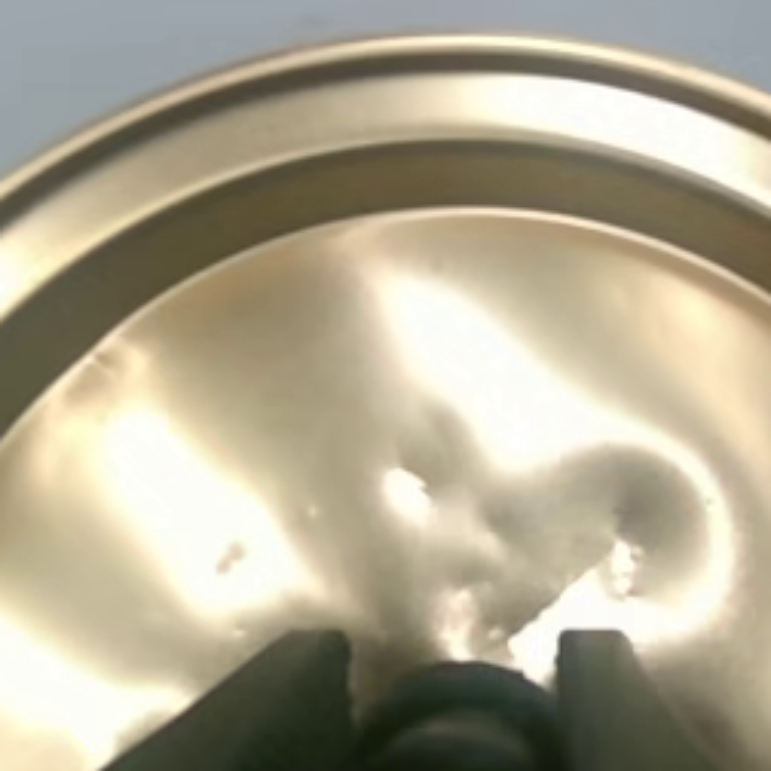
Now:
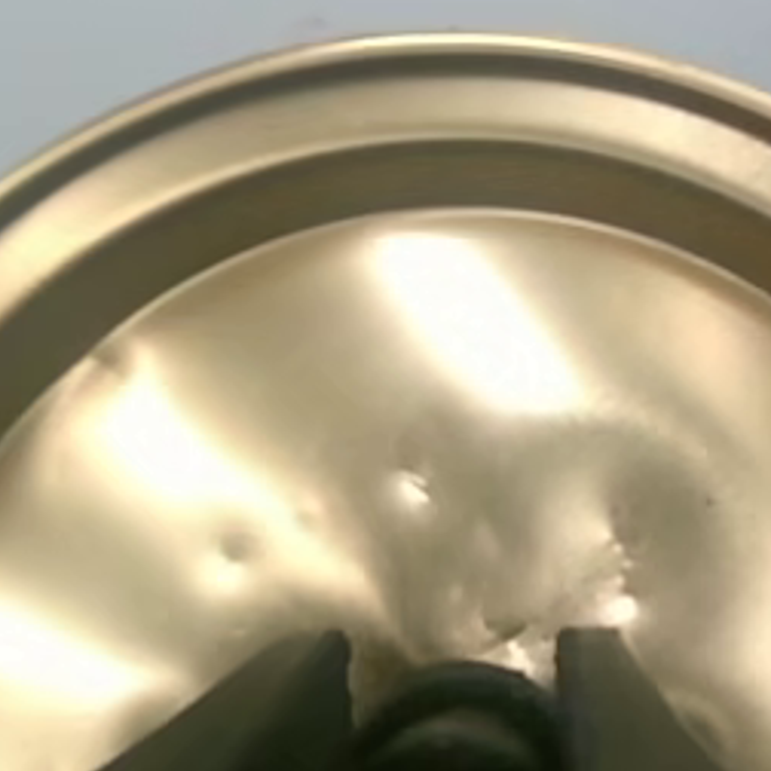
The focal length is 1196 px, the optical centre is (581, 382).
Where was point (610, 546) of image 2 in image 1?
moved
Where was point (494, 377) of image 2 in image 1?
moved
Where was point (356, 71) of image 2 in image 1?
moved
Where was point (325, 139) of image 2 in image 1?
moved
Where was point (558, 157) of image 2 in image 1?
moved
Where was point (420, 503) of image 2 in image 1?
moved
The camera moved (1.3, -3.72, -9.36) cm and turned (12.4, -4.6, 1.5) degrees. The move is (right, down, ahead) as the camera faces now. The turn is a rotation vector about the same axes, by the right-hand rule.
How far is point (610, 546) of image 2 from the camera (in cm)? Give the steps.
Same point in image 1: it moved, so can't triangulate
Depth by eye ≈ 13.9 cm
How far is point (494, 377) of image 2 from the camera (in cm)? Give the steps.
Same point in image 1: it moved, so can't triangulate
Depth by eye ≈ 14.0 cm
